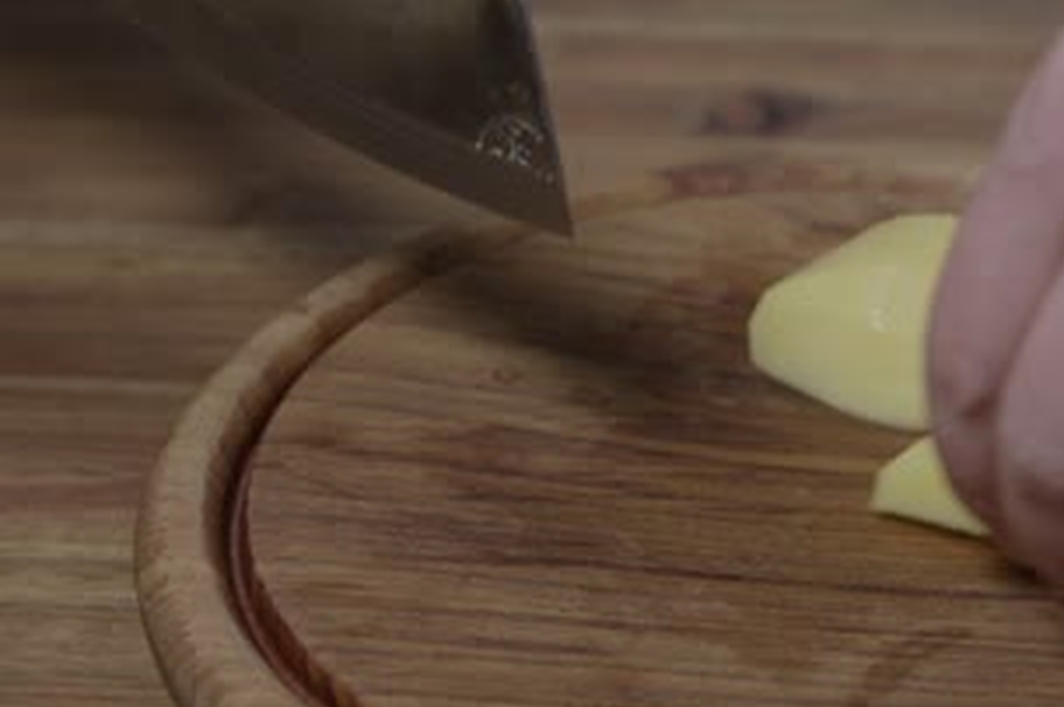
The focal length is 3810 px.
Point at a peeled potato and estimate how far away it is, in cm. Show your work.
Location: (859, 323)
Opposite edges: (806, 393), (936, 215)
Size in pixels = √((936 − 806)² + (393 − 215)²) = 220 px
True size ≈ 4.3 cm
Depth = focal length × true size / size in pixels = 3810 × 4.3 / 220 = 74.5 cm
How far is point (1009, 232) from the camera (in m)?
0.557
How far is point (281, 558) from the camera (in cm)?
68.3
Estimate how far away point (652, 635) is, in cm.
66.1
